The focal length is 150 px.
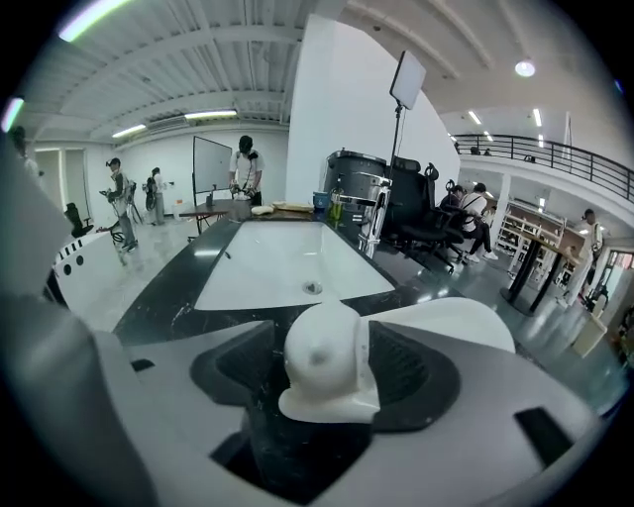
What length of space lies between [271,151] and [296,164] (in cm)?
400.1

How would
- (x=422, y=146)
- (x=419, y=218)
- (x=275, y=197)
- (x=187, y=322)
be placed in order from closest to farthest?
1. (x=187, y=322)
2. (x=419, y=218)
3. (x=422, y=146)
4. (x=275, y=197)

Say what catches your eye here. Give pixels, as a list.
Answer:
- white sink (286, 267)
- rounded knob (322, 361)

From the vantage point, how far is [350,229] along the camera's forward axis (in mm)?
527

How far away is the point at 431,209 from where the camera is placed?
142.6 cm

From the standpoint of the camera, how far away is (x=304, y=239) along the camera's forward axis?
0.589 m

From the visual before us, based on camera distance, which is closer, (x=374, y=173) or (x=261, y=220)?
(x=261, y=220)

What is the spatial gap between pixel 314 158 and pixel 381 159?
2.323 ft

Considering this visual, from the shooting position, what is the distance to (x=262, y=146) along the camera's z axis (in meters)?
3.964

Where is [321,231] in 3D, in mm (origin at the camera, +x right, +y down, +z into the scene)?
(16, -76, 614)

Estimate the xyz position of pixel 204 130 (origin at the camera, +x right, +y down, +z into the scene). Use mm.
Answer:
(-3317, -3512, 3057)

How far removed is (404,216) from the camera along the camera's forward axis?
141.7 centimetres

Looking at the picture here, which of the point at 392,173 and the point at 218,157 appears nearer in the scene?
the point at 392,173

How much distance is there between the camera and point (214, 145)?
2176 millimetres

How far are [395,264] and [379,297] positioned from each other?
0.462 feet

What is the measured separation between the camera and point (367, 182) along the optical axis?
1.397 meters

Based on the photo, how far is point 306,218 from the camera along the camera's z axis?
0.639 m

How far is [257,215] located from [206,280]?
0.431m
